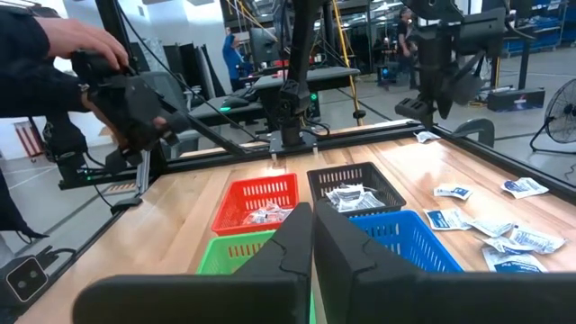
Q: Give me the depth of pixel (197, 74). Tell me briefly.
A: Close to 464.6 cm.
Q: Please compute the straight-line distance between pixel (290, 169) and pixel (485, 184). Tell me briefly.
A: ~37.2 cm
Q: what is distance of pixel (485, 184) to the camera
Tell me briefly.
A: 47.4 cm, roughly.
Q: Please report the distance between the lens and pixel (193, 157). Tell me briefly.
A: I'd say 81.4 cm.
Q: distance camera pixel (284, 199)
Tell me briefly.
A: It's roughly 48.2 cm from the lens.
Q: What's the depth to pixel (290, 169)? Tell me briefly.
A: Maybe 66.8 cm.
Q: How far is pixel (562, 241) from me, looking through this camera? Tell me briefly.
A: The camera is 32.4 cm from pixel (562, 241).
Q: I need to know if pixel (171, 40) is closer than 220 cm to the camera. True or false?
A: False.
